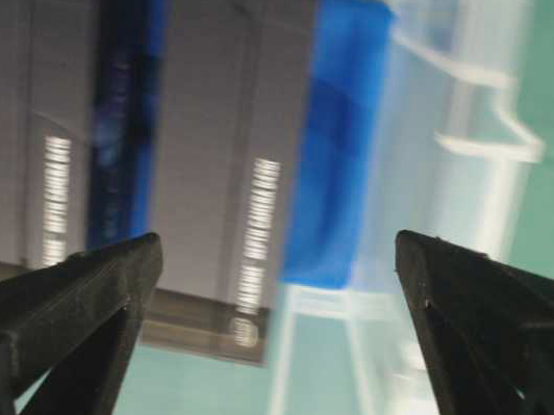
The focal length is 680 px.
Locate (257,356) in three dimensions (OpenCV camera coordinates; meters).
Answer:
(-0.008, 0.058, 0.264)

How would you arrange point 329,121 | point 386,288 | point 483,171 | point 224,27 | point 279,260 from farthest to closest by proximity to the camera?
point 386,288 → point 329,121 → point 279,260 → point 224,27 → point 483,171

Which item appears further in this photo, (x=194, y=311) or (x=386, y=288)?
(x=386, y=288)

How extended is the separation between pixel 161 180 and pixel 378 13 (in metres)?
0.137

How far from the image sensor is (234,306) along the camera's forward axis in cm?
25.8

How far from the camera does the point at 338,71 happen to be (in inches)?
12.64

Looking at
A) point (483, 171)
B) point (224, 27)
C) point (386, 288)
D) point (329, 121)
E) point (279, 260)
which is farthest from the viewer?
point (386, 288)

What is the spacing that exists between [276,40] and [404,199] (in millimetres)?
100

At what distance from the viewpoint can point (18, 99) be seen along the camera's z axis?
24.2 centimetres

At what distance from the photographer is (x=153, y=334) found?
0.263 m

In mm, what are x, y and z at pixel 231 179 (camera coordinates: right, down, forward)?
(-16, -10, 244)

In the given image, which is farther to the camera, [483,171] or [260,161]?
[260,161]

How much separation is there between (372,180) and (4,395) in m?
0.259

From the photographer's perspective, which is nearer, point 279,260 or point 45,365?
point 45,365

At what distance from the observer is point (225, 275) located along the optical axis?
0.835ft

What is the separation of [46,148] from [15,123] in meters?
0.014

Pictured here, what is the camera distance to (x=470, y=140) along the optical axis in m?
0.192

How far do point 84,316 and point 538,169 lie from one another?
0.967ft

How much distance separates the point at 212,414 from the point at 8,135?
0.231 metres

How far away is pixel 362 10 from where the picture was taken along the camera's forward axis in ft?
1.029

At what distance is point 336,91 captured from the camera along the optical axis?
32.4 centimetres

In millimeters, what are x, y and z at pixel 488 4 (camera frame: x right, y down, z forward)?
(57, -55, 184)

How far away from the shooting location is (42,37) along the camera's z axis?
0.234 meters
